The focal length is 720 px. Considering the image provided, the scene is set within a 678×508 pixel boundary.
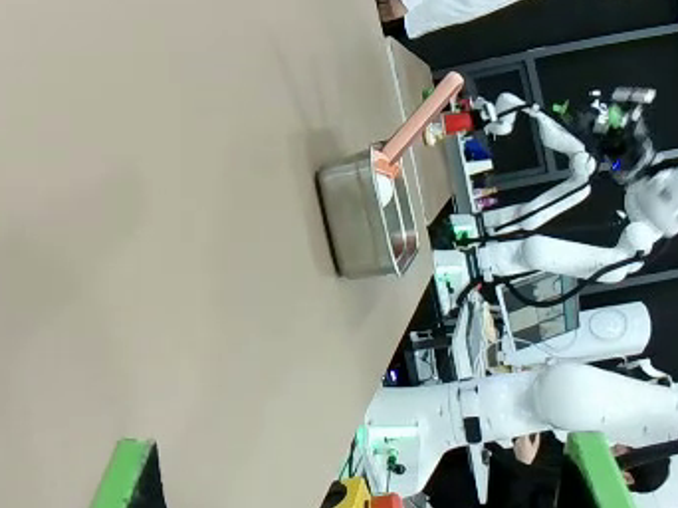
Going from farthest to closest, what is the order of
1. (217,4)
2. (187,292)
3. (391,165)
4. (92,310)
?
(391,165), (217,4), (187,292), (92,310)

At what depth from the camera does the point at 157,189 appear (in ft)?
1.208

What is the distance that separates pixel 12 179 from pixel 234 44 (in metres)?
0.292

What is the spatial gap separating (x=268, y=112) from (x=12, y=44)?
1.010ft

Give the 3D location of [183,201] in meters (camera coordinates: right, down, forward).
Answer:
(-0.087, -0.029, 0.395)

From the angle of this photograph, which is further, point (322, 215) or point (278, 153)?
point (322, 215)

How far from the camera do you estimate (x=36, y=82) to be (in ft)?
0.910

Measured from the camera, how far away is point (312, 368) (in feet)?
1.802

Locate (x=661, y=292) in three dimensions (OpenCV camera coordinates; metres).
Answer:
(2.270, 0.274, 4.733)

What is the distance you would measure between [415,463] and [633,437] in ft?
1.172

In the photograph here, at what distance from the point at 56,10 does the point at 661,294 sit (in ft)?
16.615

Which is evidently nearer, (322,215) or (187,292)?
(187,292)

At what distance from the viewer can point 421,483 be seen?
3.856 feet

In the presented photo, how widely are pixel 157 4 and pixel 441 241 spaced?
85.16 inches

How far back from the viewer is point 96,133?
12.54 inches

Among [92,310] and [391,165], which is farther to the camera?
[391,165]

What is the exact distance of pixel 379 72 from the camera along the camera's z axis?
1.136 m

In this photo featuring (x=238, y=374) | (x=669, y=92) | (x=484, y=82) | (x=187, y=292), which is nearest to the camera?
(x=187, y=292)

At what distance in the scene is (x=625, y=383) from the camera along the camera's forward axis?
1.049 metres

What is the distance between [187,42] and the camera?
43.2 cm

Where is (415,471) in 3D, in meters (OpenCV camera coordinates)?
(0.126, 0.361, 1.158)

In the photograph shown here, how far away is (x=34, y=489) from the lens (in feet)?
0.760

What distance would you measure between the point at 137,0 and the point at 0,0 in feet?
0.409
